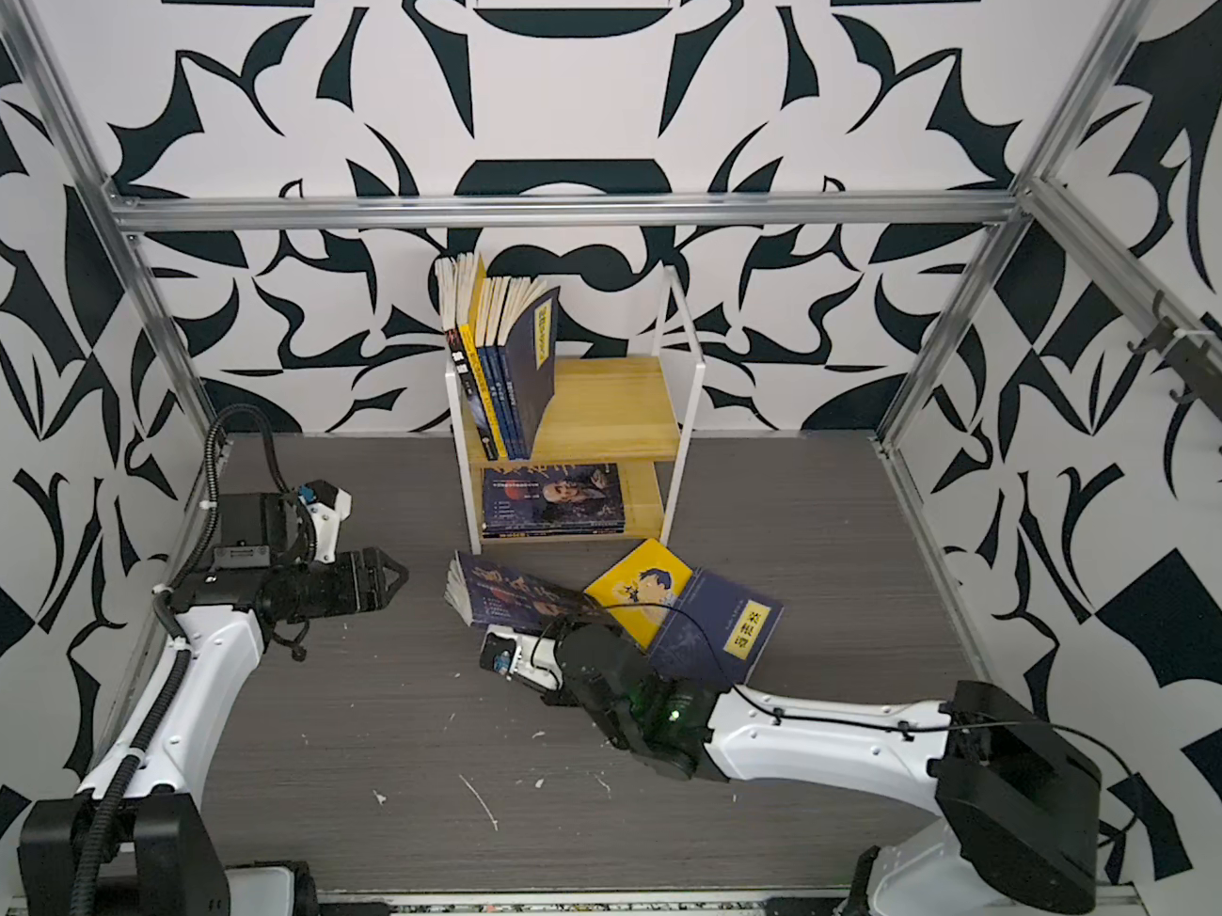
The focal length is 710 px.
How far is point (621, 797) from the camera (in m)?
0.856
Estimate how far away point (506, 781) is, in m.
0.870
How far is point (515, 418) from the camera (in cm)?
87.0
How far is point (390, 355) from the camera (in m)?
1.167
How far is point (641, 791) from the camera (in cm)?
86.1
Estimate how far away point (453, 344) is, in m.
0.777
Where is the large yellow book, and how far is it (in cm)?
(471, 327), 78.9 cm
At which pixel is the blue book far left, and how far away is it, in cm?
(503, 317), 82.0 cm
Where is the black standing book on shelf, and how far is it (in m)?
(452, 305), 0.792 m
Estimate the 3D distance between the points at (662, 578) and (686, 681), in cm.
40.5
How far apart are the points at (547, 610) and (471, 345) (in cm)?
32.8
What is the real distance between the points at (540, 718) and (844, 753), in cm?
46.8
